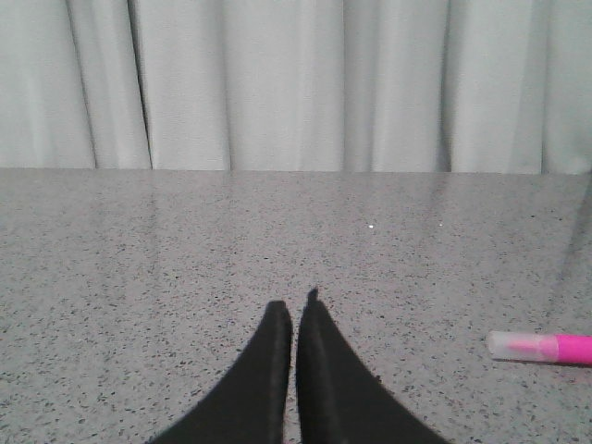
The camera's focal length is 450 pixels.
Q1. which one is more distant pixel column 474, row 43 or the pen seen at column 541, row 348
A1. Pixel column 474, row 43.

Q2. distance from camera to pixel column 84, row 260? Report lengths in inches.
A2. 14.9 inches, roughly.

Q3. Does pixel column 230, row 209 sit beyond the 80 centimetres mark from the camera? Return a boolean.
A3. False

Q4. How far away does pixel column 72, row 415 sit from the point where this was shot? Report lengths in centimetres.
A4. Depth: 22.3 centimetres.

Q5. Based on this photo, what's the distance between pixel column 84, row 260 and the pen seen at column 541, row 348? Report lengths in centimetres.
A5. Approximately 33.6 centimetres.

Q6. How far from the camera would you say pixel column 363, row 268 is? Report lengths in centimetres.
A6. Approximately 36.7 centimetres.

